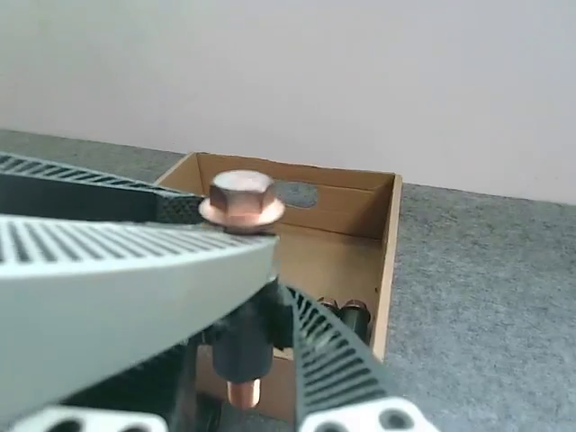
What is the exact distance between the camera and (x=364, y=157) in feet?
1.505

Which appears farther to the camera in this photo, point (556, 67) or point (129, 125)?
point (129, 125)

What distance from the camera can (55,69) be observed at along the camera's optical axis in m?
0.526

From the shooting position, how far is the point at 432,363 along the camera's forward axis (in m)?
0.265

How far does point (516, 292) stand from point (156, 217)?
0.971ft

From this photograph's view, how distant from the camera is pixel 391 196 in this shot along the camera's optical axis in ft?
1.098

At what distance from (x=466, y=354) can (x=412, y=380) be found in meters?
0.045

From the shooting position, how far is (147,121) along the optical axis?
525mm

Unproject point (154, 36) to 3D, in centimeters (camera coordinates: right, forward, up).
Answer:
(-15.6, 45.6, 20.1)

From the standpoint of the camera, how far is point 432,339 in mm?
280

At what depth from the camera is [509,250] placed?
36.7cm

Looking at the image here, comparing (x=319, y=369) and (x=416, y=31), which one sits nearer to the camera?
(x=319, y=369)

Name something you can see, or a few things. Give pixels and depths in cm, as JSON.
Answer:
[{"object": "black sleeve", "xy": [243, 337], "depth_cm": 11.4}]

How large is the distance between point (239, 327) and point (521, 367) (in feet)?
0.752

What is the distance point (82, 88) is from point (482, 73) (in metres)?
0.475

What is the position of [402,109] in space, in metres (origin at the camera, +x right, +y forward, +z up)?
(0.111, 0.416, 0.109)

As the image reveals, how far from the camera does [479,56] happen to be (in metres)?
0.369

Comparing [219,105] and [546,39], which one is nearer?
[546,39]
